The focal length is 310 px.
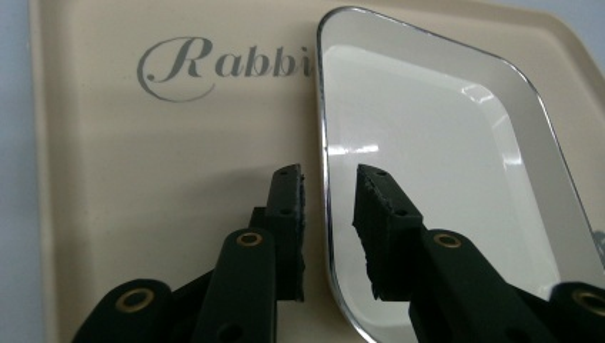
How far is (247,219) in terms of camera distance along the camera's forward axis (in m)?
0.122

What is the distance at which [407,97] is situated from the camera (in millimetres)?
178

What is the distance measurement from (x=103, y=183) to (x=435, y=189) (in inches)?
5.92

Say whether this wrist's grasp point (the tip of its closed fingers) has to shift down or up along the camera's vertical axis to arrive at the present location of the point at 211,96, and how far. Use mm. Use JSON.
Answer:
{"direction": "up", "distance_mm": 40}

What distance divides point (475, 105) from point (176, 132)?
18.1cm

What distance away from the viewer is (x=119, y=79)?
0.402 feet

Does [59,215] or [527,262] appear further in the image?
[527,262]

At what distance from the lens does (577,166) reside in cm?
22.2

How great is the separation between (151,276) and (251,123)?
0.235ft

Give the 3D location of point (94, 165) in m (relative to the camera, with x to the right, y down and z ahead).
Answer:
(-0.073, -0.002, 0.108)

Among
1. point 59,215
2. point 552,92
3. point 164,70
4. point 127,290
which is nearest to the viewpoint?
point 127,290

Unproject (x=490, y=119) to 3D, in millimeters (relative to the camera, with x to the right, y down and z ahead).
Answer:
(121, -34, 199)

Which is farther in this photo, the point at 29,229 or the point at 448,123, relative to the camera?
the point at 448,123

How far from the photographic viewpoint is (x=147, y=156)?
0.116 m

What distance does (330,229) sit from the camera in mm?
100

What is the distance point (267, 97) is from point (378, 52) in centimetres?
7.9

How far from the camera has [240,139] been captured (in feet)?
0.434

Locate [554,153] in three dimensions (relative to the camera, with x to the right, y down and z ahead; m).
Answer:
(0.153, -0.011, 0.187)

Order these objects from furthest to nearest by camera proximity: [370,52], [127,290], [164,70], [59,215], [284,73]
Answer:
1. [370,52]
2. [284,73]
3. [164,70]
4. [59,215]
5. [127,290]

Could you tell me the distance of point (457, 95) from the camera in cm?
19.5

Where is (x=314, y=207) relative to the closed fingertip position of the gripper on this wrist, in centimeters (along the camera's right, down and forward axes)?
(-0.5, 0.6, 0.6)

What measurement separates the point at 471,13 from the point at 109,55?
0.804 ft

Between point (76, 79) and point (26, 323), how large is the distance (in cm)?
8.2

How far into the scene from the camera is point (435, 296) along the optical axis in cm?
6.2

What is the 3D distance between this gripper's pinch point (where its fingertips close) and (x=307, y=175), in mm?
18

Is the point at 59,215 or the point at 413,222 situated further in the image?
the point at 59,215

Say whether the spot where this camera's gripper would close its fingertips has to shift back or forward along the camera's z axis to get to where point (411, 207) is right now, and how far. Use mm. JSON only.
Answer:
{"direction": "back", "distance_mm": 37}
